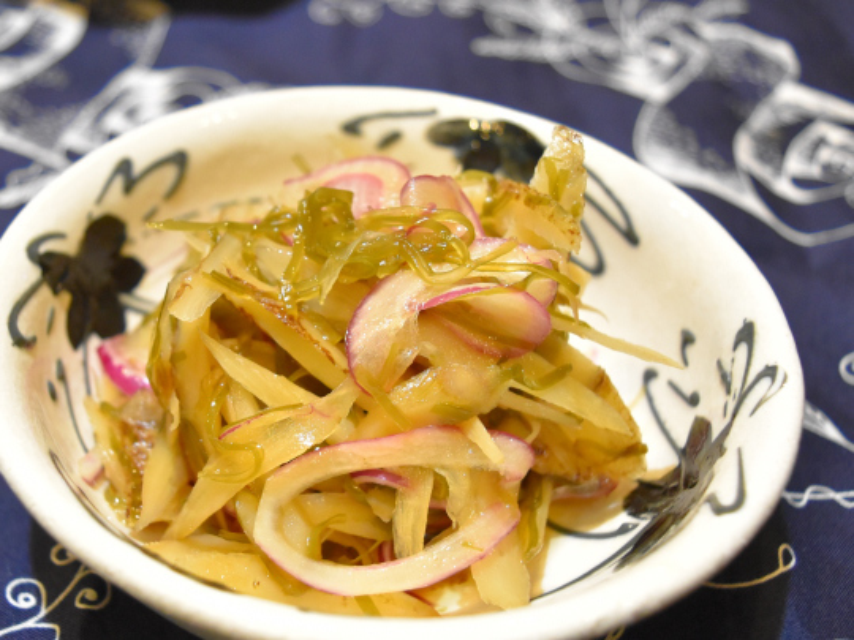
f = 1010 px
(1) What is the depth value of the red-edged vegetable slice @ 391,455?
Solution: 15.1 cm
(2) Is pixel 337,465 nearer the camera than pixel 424,149, or is it the reverse?
Solution: Pixel 337,465
(3) Tell me if pixel 57,283 is beyond 30 cm from the camera.
Solution: No
(4) i need the depth for pixel 601,217
Solution: 20.1 cm
